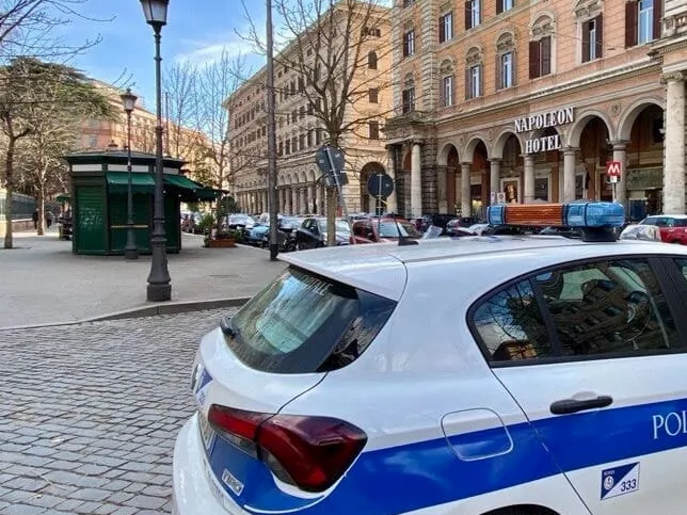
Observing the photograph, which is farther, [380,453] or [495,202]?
[495,202]

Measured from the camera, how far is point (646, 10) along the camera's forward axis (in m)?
25.0

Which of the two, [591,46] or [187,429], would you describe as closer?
[187,429]

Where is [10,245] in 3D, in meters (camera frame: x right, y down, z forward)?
(-12.27, -0.52, 27.35)

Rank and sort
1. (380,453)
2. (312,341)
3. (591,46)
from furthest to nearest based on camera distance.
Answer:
1. (591,46)
2. (312,341)
3. (380,453)

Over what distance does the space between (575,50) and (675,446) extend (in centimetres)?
3098

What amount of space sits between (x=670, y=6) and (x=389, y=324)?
26399mm

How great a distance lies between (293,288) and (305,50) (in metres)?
31.0

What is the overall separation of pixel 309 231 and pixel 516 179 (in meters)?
16.8

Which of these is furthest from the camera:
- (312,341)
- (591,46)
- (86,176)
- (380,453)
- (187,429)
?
(591,46)

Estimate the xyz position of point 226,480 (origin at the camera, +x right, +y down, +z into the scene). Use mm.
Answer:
(-349, 708, 2172)

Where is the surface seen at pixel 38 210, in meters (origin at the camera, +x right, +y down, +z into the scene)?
(-19.85, -3.29, 47.94)

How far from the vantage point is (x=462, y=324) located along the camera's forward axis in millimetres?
2136

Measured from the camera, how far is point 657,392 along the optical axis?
220 centimetres

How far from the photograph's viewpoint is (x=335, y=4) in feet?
55.7

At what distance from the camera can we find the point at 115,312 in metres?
10.9

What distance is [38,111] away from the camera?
28.8 metres

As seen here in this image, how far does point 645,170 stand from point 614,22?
7235mm

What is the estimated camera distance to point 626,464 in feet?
6.98

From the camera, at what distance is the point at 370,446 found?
6.23 feet

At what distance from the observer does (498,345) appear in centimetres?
215

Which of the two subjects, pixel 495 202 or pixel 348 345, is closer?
pixel 348 345

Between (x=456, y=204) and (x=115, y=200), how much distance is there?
85.5 ft
